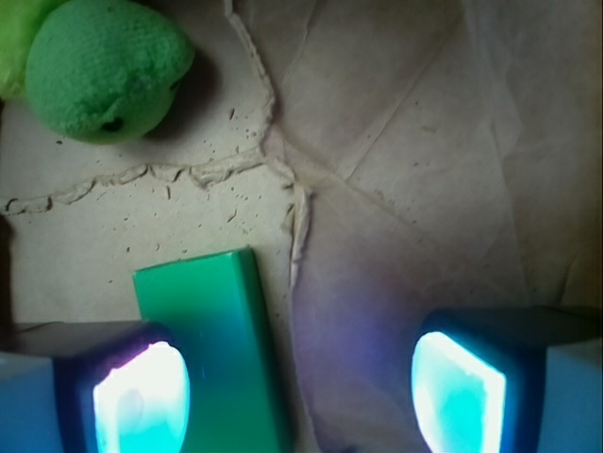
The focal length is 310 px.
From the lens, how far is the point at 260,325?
3.24 inches

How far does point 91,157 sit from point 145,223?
0.030m

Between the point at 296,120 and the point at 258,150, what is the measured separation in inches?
0.58

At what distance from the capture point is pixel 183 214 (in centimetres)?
9.5

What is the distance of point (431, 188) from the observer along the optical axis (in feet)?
0.273

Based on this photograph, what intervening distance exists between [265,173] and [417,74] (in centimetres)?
4.9

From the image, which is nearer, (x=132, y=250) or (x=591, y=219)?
(x=591, y=219)

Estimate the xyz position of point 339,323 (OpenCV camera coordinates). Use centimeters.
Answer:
(1.3, 2.4, 7.9)

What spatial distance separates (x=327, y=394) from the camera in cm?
7.6

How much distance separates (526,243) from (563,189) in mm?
16

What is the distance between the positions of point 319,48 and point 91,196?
0.274 feet

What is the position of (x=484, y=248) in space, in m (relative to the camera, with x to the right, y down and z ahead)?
(0.052, 0.005, 0.081)

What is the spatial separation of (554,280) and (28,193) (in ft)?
0.535

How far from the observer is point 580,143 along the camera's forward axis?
2.63 inches

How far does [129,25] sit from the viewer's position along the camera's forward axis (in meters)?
0.064

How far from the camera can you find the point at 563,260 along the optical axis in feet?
0.242

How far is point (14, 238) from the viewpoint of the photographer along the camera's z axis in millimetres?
102

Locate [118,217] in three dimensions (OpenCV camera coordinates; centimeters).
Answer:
(-5.4, -0.4, 9.8)

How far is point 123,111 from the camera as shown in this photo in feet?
0.229

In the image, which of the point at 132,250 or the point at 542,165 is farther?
the point at 132,250
